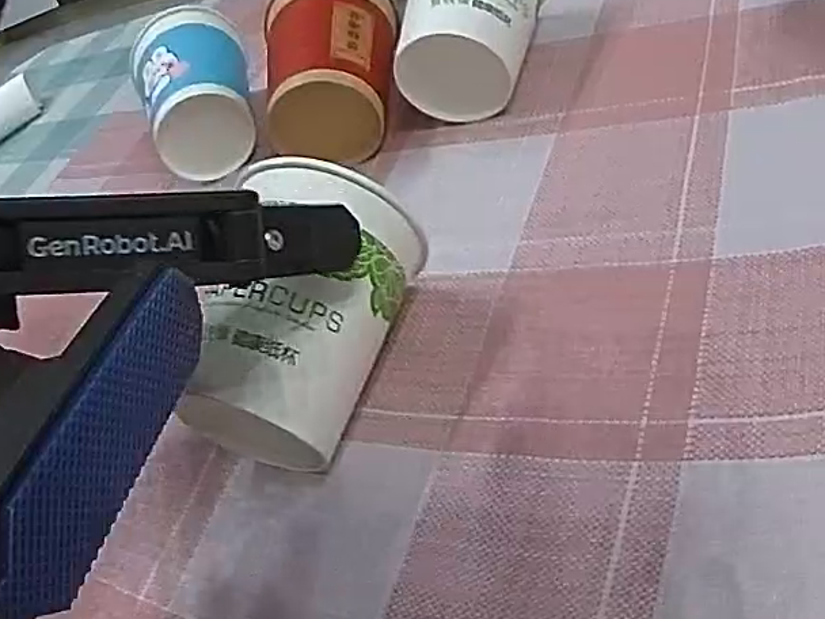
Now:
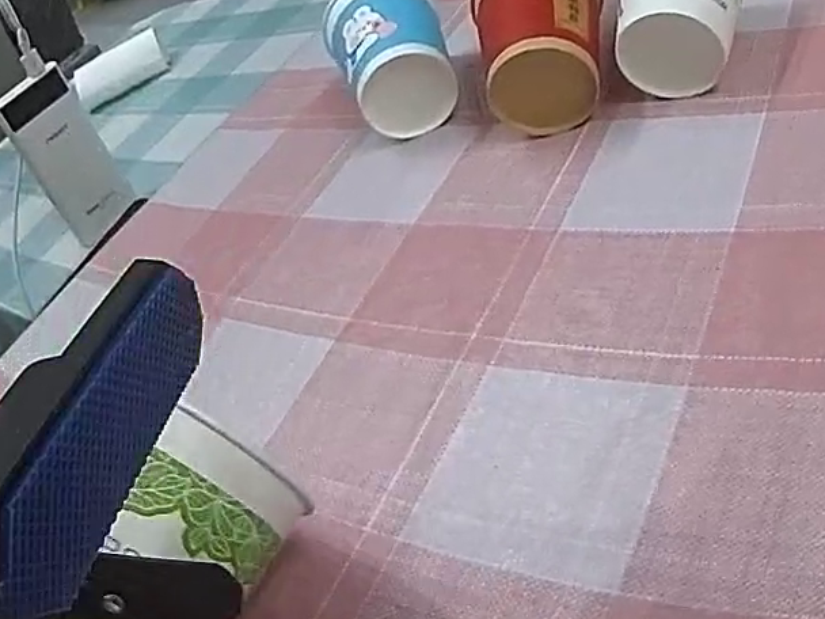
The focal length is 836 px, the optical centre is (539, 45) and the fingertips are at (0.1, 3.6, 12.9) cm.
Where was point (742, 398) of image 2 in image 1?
[504, 464]
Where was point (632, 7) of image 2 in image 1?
[409, 30]
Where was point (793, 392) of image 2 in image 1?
[556, 459]
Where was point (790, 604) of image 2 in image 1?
out of view
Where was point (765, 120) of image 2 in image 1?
[556, 141]
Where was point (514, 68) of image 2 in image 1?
[289, 104]
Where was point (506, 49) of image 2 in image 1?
[281, 85]
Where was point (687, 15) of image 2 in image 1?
[461, 35]
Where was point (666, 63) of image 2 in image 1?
[449, 86]
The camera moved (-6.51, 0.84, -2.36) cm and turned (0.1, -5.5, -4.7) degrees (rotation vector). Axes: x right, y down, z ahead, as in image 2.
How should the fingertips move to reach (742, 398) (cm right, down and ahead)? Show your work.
Match in image 1: (504, 464)
Lens distortion: too large to triangulate
Depth by eye: about 24.3 cm
Right of the camera: about 6.5 cm
Down from the camera: about 11.2 cm
From the fingertips = (right, down, depth) - fingertips = (6.5, 11.2, 24.3) - (0.1, 3.6, 12.9) = (6.4, 7.6, 11.4) cm
Would closing now pinch that exact spot? no
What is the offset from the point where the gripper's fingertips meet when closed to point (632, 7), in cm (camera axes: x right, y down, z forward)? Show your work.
Match in image 1: (409, 30)
Lens distortion: small
Without the rotation = (409, 30) rotated by (-0.1, 5.5, 4.7) degrees = (492, 24)
Disparity in x = 492 - 632 = -140 px
Pixels from centre = 492 - 539 = -47 px
Depth = (focal length * move right - pixels from centre * move ahead) / disparity = (836 * (-6.51) - (-47) * (-2.36)) / (-140) = (-5442.36 - 110.92) / (-140) = -5553.28 / (-140) = 39.7 cm
Right of the camera = (x - centre x) * depth / focal length = (632 - 539) * 39.7 / 836 = 4.4 cm
Down from the camera = (y - centre y) * depth / focal length = (7 - 45) * 39.7 / 836 = -1.8 cm
From the fingertips = (right, down, depth) - fingertips = (4.4, -1.8, 39.7) - (0.1, 3.6, 12.9) = (4.3, -5.4, 26.8) cm
Would closing now pinch that exact spot? no
